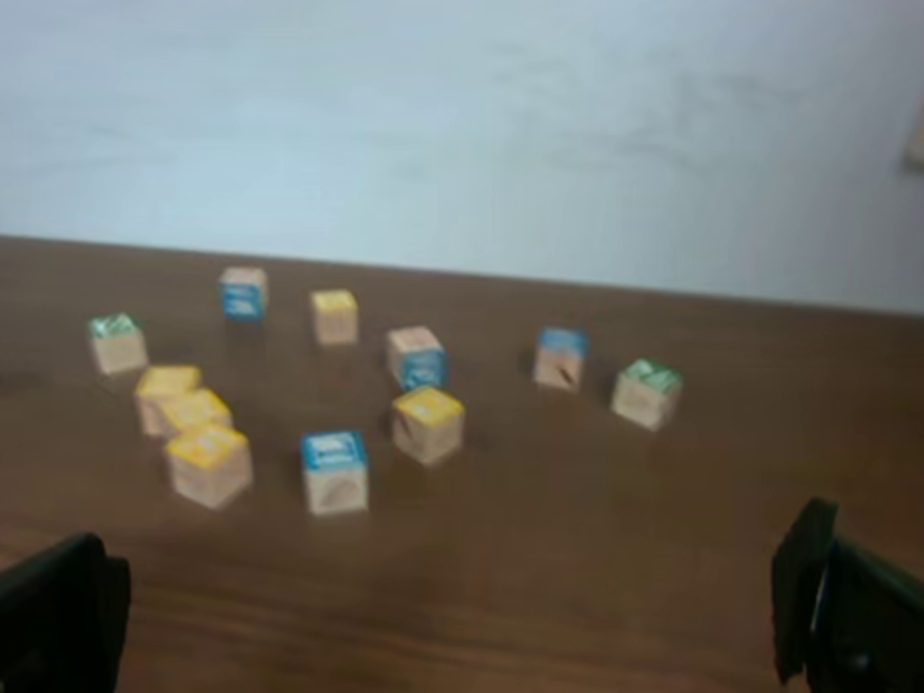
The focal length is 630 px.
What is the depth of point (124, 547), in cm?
31.0
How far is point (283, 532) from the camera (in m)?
0.322
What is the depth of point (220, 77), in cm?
56.2
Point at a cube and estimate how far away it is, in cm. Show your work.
Location: (335, 459)
Edges: (333, 432), (338, 512)
Apparent span = √((338 - 333)² + (512 - 432)²) = 80 px
Actual span ≈ 4.3 cm
Depth = focal length × actual span / apparent span = 630 × 4.3 / 80 = 33.9 cm
